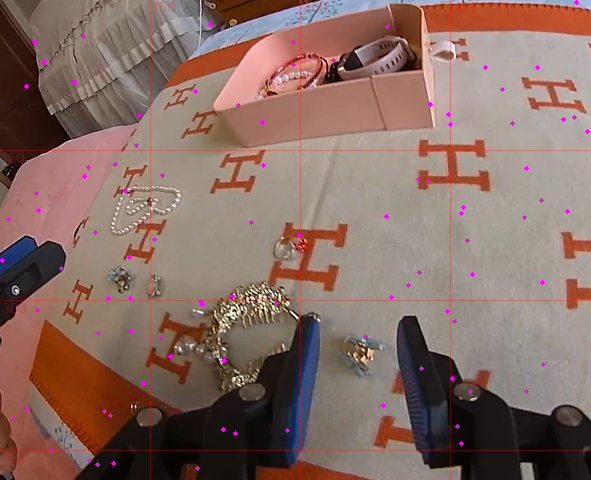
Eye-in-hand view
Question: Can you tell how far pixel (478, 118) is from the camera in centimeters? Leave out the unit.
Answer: 21.0

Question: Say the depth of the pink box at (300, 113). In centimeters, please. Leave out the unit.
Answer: 24.7

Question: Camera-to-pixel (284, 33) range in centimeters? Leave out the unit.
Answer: 31.1

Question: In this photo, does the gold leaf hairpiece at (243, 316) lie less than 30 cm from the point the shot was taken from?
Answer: yes

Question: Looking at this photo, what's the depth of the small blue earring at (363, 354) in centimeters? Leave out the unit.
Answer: 16.3

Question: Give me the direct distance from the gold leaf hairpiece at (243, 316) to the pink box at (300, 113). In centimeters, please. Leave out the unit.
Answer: 15.0

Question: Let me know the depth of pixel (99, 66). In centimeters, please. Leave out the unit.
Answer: 130.5

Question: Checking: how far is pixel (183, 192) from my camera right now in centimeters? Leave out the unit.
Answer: 30.8

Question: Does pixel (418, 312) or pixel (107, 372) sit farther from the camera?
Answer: pixel (107, 372)

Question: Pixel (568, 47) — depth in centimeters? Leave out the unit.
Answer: 20.6

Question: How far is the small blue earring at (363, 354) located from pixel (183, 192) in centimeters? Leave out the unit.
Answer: 22.3

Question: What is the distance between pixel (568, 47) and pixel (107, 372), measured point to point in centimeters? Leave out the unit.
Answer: 50.0

